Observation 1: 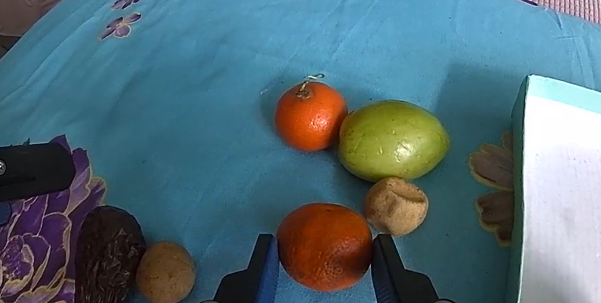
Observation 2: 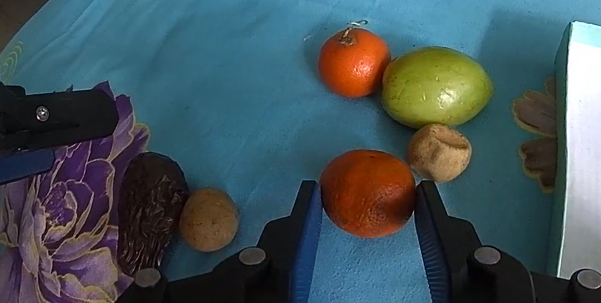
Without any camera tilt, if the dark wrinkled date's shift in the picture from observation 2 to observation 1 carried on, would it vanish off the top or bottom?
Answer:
Bottom.
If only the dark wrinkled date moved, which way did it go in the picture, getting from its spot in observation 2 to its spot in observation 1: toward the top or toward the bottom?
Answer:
Toward the bottom.
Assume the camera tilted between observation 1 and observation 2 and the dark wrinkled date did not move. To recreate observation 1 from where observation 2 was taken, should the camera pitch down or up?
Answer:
Up.
